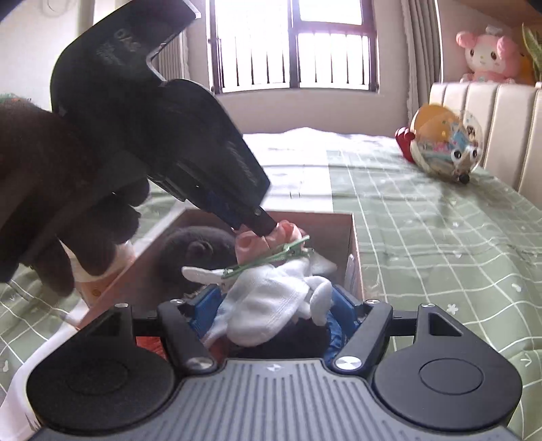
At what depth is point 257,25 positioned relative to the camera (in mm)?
1614

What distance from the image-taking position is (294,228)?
20.3 centimetres

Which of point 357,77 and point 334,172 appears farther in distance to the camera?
point 357,77

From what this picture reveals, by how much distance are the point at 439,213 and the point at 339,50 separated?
1.91 meters

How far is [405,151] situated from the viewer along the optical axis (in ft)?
2.24

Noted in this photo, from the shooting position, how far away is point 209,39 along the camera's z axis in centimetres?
167.0

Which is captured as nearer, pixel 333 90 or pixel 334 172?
pixel 334 172

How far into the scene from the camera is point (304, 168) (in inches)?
24.41

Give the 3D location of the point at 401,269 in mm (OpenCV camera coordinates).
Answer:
(147, 47, 266)

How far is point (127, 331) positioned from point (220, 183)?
89mm

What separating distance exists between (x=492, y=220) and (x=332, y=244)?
1.139 feet

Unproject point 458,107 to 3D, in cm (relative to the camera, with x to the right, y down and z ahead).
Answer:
(72.3, -47.9, 71.5)

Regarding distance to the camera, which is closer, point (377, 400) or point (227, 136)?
point (377, 400)

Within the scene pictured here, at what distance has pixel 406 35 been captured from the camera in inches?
51.93

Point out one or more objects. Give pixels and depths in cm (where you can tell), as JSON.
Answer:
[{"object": "dark plush toy", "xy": [196, 251], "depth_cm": 20.7}, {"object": "green clip", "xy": [268, 258]}, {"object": "white sock", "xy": [268, 305], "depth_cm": 11.1}, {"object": "cardboard box", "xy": [351, 237]}]

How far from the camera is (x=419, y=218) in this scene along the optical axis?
36.9cm

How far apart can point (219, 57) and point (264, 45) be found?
1.341ft

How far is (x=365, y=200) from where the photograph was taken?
439 millimetres
